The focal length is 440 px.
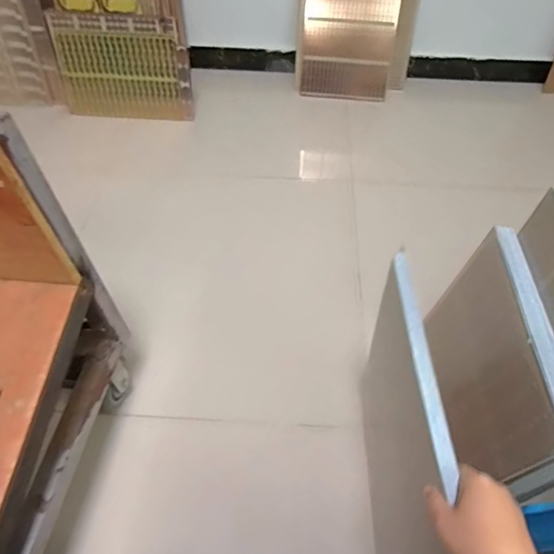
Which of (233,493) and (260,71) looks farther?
(260,71)

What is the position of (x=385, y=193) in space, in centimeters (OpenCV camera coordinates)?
(40.8, -31.6, 162.1)

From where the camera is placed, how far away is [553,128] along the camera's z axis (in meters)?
1.669

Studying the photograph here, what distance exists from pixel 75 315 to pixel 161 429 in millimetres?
370

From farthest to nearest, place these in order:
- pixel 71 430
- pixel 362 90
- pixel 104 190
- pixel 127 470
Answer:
pixel 362 90
pixel 104 190
pixel 127 470
pixel 71 430

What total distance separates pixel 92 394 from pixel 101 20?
120.8 centimetres

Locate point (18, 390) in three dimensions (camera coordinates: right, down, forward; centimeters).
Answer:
(-34.0, 14.9, 59.1)

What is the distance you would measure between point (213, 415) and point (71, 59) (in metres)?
1.246

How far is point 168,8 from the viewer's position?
4.529ft

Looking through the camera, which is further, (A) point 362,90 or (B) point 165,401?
(A) point 362,90

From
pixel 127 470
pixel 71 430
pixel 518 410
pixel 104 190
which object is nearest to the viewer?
pixel 518 410

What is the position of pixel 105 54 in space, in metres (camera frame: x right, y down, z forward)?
(-0.566, -0.735, 1.425)

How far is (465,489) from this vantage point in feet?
1.304

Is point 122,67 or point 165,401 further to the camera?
point 122,67

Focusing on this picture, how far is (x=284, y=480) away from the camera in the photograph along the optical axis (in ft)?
2.984

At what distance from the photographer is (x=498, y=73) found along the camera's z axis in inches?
68.42

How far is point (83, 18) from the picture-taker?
1365 mm

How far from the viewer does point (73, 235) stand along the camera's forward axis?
0.637 m

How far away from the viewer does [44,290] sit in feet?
2.093

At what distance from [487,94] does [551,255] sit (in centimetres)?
143.7

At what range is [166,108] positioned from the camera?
5.029ft

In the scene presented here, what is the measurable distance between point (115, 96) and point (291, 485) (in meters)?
1.349

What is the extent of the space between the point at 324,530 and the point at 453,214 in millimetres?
1154
